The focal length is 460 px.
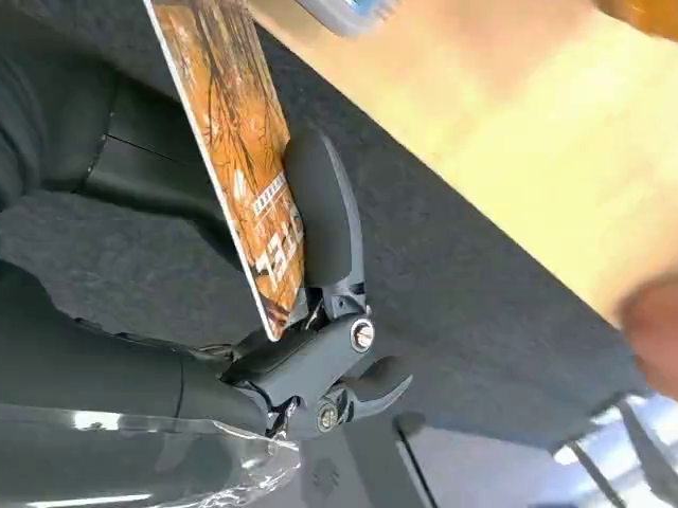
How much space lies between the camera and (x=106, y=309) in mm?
1196

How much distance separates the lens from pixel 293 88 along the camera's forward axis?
0.982 m

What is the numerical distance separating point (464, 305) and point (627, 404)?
2.156m

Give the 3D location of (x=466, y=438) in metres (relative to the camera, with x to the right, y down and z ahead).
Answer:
(0.745, 1.086, 2.711)

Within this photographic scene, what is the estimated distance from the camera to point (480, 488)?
11.337 ft

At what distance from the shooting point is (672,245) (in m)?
0.428

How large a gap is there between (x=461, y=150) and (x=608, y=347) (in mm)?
2678

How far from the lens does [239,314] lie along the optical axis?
1386 mm

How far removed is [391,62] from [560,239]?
0.220 m

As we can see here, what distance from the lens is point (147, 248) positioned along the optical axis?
3.669 feet

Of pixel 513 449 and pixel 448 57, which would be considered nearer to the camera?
pixel 448 57

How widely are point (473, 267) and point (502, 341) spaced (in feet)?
2.024

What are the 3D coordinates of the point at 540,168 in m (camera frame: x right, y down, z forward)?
(0.131, -0.056, 0.306)

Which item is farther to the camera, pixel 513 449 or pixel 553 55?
pixel 513 449

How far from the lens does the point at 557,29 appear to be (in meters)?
0.243

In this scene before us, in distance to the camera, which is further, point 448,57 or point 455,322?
point 455,322

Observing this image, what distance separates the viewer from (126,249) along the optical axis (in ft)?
3.609
